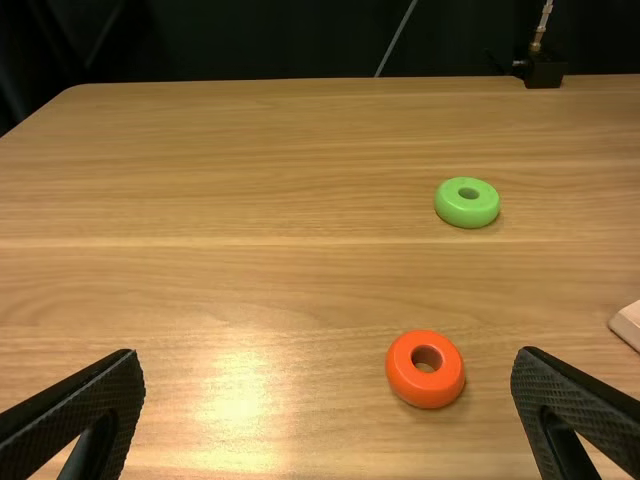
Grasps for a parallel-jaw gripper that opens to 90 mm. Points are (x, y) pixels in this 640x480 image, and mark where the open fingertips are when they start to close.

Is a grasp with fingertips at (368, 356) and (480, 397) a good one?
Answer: Yes

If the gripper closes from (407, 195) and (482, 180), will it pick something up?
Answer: No

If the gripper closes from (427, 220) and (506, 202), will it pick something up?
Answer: Yes

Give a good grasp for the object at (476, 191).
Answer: [[421, 198], [510, 218]]

